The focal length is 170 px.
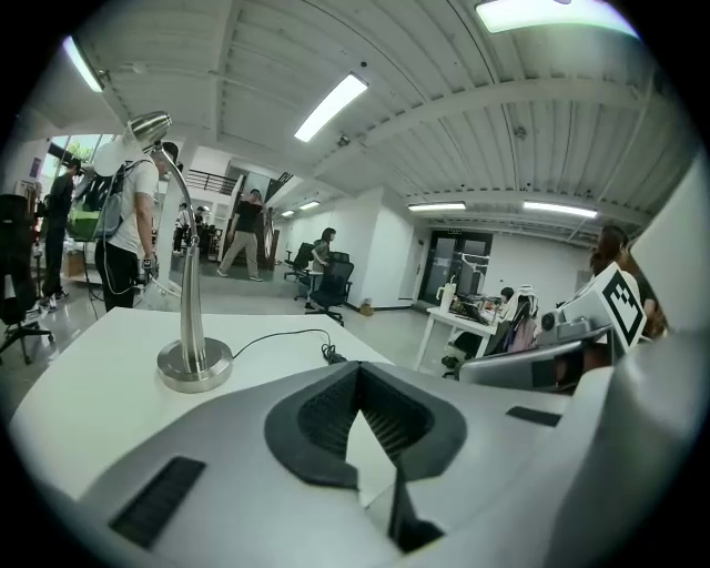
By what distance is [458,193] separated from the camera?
107.71 inches

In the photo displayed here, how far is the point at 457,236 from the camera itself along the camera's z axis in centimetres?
439.0

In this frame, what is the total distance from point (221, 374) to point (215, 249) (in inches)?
222.93

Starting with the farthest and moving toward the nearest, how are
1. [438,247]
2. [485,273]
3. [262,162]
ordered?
[438,247] → [485,273] → [262,162]

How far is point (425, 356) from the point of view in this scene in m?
2.10

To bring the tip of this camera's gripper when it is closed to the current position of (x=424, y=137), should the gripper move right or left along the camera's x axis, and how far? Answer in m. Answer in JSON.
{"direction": "right", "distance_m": 0.893}

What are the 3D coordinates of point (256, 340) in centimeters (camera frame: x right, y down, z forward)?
(-24.7, 14.5, 37.2)

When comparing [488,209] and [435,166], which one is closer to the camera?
[435,166]

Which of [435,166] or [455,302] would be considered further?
[435,166]

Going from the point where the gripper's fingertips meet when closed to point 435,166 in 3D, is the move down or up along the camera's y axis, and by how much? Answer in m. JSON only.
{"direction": "up", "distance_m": 1.924}

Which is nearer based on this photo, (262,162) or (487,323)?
(487,323)

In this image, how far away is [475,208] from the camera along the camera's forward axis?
10.113ft

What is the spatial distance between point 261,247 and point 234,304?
3.23 m

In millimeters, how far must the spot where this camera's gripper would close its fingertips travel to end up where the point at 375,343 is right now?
2360

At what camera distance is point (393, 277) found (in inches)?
159.01

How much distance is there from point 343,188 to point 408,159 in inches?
70.33

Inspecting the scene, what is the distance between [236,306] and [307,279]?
1.40m

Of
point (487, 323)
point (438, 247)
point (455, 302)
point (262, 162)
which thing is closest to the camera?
point (487, 323)

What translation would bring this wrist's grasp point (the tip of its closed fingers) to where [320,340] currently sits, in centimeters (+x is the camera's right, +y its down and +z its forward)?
(-11.9, 12.9, 39.3)

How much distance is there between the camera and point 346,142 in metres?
1.73

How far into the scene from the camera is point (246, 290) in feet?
10.12

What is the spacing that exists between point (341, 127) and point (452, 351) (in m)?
3.43

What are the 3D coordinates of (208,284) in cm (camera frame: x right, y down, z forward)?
(-292.1, 4.9, 269.2)

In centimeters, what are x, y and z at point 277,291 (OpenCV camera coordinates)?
(-170.6, 20.1, 349.0)

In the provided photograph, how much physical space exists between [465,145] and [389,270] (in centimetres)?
282.6

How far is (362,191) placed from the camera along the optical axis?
3717 millimetres

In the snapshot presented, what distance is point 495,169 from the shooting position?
1.75 meters
